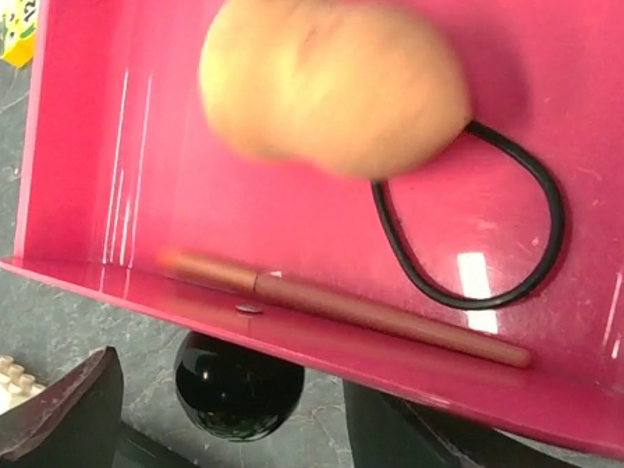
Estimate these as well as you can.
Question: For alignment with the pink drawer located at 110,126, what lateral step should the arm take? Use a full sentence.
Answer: To be in line with the pink drawer located at 110,126, the fingertips should slide 39 millimetres to the left.

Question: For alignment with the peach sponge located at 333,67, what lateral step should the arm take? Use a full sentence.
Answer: To be in line with the peach sponge located at 333,67, the fingertips should slide 23 millimetres to the right.

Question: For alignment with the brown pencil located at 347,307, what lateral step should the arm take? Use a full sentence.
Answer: To be in line with the brown pencil located at 347,307, the fingertips should slide 29 millimetres to the right.

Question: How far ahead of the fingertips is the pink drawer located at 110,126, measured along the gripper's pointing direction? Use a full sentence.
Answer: In the pointing direction, the distance still to close between the jaws and the pink drawer located at 110,126 is 81 millimetres.

